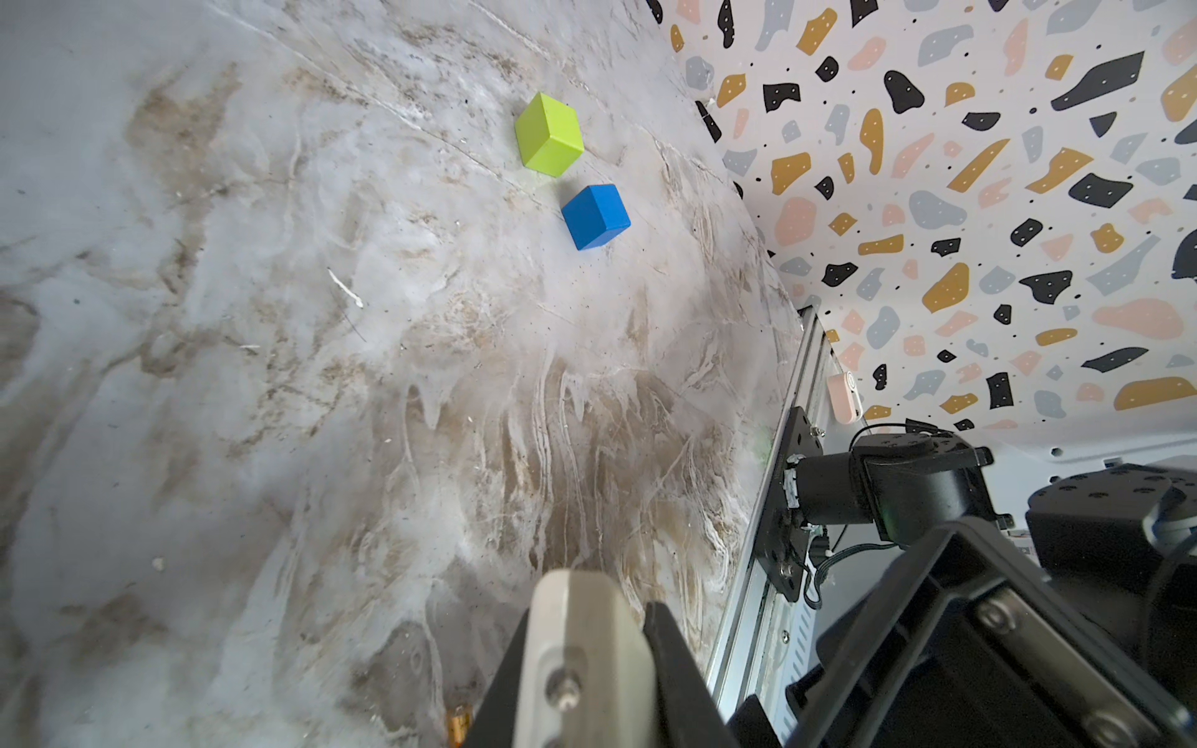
the green cube near (546, 126) depth estimate (m)	0.259
the green cube near (546, 126) real width (m)	0.047
distance camera to the blue cube near (596, 216) (m)	0.277
